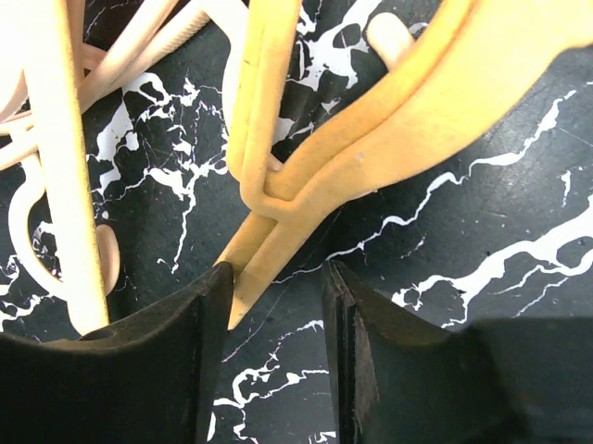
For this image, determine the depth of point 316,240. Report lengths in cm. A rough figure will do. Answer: I'd estimate 15cm.
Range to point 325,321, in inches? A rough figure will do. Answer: Maybe 6in.
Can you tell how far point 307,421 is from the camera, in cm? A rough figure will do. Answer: Roughly 19cm.
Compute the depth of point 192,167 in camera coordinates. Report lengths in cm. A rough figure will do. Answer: It's roughly 15cm from the lens.
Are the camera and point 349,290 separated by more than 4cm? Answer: Yes.
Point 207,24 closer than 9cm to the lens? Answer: No.
